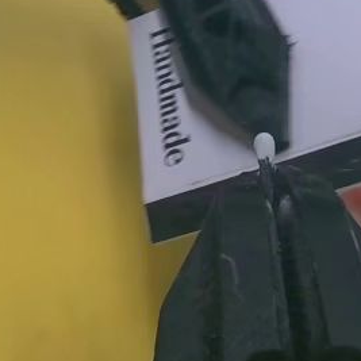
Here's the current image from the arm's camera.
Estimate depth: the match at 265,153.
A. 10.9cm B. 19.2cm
A.
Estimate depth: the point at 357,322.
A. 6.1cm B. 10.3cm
A.
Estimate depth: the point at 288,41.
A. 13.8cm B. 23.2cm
A.
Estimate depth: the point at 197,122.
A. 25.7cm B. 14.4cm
B.
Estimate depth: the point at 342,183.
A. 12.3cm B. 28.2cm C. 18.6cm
A.
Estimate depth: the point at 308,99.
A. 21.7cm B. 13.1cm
B.
